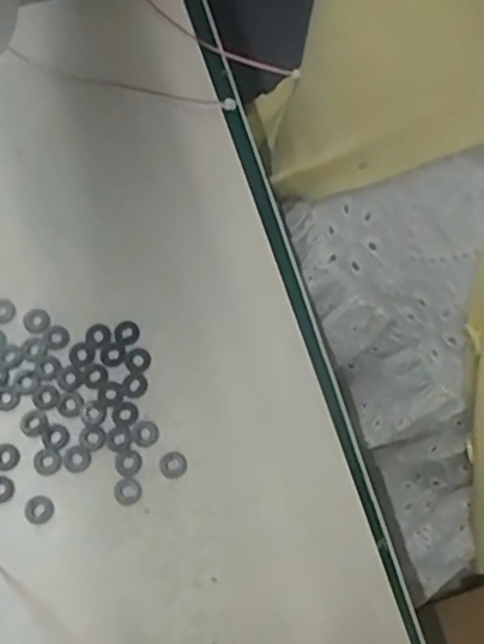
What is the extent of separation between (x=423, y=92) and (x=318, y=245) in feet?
0.305

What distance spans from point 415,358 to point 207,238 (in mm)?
108

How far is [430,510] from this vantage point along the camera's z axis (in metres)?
0.364

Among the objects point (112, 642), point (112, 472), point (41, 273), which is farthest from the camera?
point (41, 273)

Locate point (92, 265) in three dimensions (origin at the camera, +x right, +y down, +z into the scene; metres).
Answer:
(-0.064, -0.024, 0.298)

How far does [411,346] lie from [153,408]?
121mm

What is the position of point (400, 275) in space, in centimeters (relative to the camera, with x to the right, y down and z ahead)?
(6.7, -1.9, 29.1)

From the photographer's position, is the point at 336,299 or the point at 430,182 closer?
the point at 430,182

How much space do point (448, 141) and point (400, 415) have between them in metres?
0.136

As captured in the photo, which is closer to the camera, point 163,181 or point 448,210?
point 448,210

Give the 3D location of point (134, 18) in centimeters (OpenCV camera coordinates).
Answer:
(-5.3, -14.9, 35.8)

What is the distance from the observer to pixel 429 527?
357 mm

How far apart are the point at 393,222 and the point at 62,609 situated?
19.8 cm

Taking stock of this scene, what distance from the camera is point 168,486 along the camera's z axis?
0.861 feet

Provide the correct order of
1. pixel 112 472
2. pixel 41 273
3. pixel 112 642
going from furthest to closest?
1. pixel 41 273
2. pixel 112 472
3. pixel 112 642

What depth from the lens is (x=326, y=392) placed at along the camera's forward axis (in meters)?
0.274

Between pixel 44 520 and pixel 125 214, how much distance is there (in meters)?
0.135

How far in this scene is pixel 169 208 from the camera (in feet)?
1.014

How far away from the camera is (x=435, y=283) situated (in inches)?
10.79

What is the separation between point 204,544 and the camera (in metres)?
0.254

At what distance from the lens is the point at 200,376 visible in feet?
0.904

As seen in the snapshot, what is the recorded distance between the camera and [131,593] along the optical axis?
24.8cm
